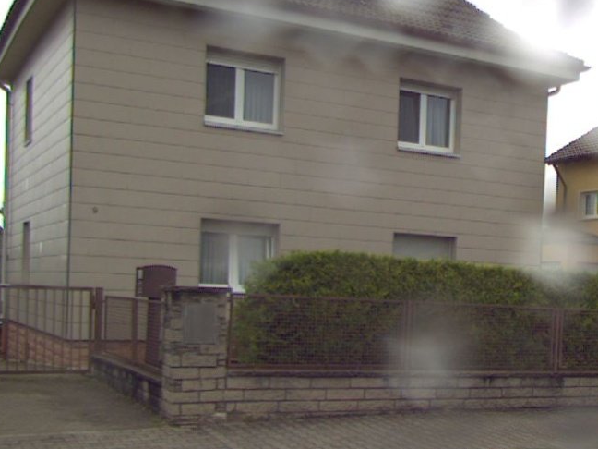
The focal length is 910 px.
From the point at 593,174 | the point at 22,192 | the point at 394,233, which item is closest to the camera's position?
the point at 394,233

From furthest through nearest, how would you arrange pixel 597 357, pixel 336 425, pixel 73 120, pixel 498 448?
pixel 73 120 → pixel 597 357 → pixel 336 425 → pixel 498 448

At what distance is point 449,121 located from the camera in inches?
729

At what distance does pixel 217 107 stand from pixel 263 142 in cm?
100

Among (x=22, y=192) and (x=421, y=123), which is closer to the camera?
(x=421, y=123)

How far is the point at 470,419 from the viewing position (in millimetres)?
10342

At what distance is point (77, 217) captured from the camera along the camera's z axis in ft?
50.3

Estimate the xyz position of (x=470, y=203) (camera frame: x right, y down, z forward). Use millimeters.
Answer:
(3494, -413, 18364)

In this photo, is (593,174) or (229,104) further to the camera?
(593,174)

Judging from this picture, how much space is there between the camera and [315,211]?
17.0 metres

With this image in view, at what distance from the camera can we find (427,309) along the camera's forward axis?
11.7m

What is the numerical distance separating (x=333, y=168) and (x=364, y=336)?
6235mm

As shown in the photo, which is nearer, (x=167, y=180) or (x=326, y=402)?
(x=326, y=402)

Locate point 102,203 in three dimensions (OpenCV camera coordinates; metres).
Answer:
(-3.17, -0.29, 15.52)

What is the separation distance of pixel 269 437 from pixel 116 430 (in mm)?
1529

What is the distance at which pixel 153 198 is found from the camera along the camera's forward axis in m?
15.8

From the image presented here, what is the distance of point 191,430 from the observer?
932cm

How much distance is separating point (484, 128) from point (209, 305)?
10.2 metres

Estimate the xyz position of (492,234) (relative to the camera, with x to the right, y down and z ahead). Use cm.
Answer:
(401, 18, 1855)

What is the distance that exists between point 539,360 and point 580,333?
82 centimetres

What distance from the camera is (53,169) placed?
16.2 meters

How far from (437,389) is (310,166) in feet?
22.4

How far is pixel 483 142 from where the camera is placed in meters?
18.5
